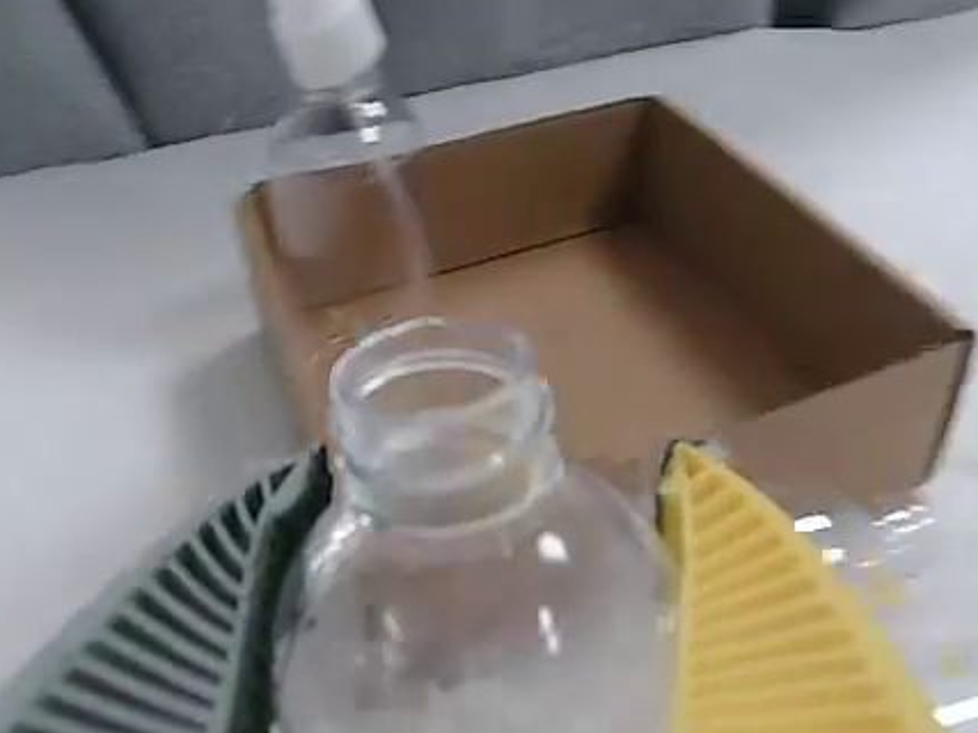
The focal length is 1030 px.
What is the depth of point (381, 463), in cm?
10.6
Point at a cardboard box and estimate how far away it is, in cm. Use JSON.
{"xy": [690, 303], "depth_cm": 41.6}
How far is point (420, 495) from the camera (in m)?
0.107
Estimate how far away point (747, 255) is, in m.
0.393
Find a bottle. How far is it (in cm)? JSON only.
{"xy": [477, 624], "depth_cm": 10.7}
